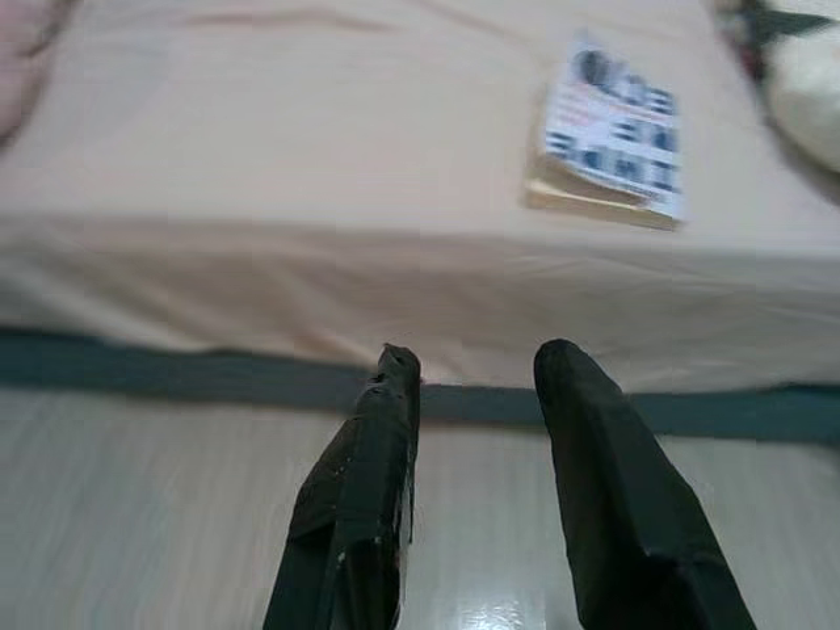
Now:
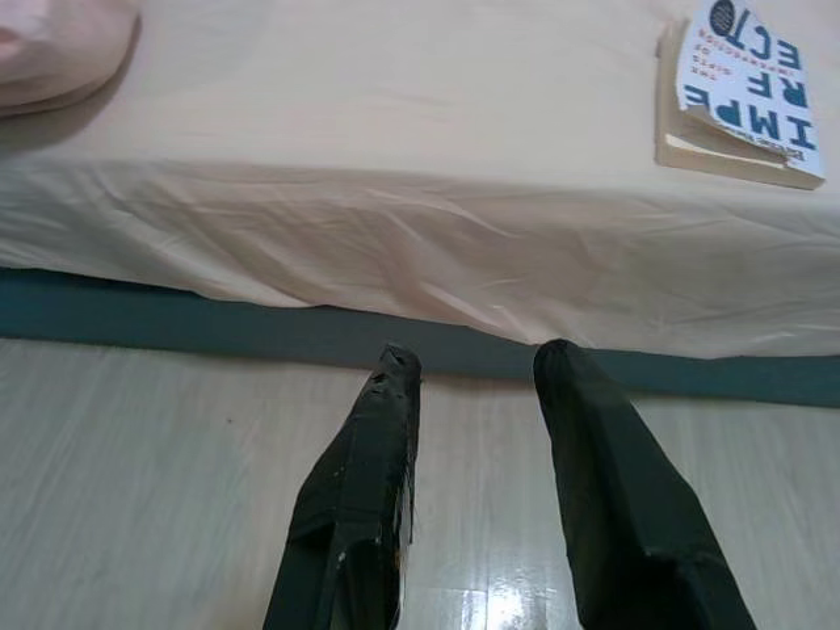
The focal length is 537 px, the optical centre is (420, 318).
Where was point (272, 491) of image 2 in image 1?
[189, 530]
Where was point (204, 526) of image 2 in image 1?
[116, 569]
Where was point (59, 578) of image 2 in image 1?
out of view
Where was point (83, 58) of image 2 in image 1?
out of view
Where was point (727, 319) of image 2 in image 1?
[620, 361]
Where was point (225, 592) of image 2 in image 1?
out of view
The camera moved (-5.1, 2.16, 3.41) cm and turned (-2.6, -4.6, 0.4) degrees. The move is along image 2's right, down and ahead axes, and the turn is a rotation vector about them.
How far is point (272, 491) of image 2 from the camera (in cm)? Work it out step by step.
In image 1: (189, 530)
Lens distortion: small
With the camera's turn undone = (189, 530) rotated by (2.6, 4.6, -0.4) degrees = (243, 498)
Parallax in x = 243 - 272 = -29 px
Pixels from centre = 243 - 420 = -177 px
Depth = (focal length * move right - pixels from centre * move ahead) / parallax = (537 * (-5.1) - (-177) * 3.41) / (-29) = (-2738.7 - (-603.57)) / (-29) = -2135.13 / (-29) = 73.6 cm
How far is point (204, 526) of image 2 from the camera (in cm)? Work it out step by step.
In image 1: (116, 569)
Lens distortion: small
With the camera's turn undone = (116, 569) rotated by (2.6, 4.6, -0.4) degrees = (177, 532)
Parallax in x = 177 - 204 = -27 px
Pixels from centre = 177 - 420 = -243 px
Depth = (focal length * move right - pixels from centre * move ahead) / parallax = (537 * (-5.1) - (-243) * 3.41) / (-27) = (-2738.7 - (-828.63)) / (-27) = -1910.07 / (-27) = 70.7 cm
